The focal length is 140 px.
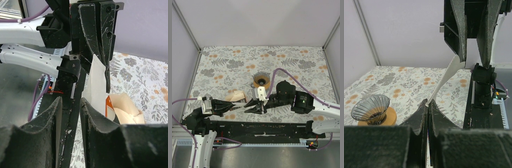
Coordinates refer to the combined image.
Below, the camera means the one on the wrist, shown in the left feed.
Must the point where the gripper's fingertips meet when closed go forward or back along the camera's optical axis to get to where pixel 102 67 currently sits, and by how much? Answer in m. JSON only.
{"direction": "forward", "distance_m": 0.042}

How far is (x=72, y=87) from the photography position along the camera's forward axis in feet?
1.814

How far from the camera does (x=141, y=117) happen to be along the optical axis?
0.399 meters

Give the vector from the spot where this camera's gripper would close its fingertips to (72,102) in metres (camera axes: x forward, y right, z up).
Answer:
(0.375, -0.030, -0.054)

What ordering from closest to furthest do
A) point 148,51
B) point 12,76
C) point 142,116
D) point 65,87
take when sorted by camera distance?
1. point 142,116
2. point 65,87
3. point 12,76
4. point 148,51

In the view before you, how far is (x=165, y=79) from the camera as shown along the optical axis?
25.81 inches

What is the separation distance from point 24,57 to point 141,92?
479 mm

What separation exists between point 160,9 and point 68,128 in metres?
0.588

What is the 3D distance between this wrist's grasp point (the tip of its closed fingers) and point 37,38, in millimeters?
239

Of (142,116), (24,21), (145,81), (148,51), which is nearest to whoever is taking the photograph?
(24,21)

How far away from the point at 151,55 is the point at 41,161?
2.640ft

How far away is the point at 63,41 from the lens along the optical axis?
31.4cm

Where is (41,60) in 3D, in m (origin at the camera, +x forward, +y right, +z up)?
(0.414, -0.130, 0.071)

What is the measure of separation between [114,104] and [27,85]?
1.105 ft

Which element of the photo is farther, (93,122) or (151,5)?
(151,5)

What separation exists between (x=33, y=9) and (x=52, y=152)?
0.689 metres

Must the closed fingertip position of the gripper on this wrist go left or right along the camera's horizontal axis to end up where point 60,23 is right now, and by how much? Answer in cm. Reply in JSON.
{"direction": "left", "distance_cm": 3.4}

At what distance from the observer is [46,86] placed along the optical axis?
1.746 ft

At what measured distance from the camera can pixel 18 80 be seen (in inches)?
20.83

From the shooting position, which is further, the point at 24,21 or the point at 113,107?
the point at 113,107

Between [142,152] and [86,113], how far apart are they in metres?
0.069

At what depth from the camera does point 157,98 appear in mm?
592

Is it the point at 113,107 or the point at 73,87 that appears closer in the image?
the point at 113,107

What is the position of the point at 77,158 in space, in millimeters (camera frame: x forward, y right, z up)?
(424, -22, -232)

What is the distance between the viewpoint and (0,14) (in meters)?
0.736

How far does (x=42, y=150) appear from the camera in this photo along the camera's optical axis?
56mm

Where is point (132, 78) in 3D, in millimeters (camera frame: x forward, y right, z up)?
(630, 215, 26)
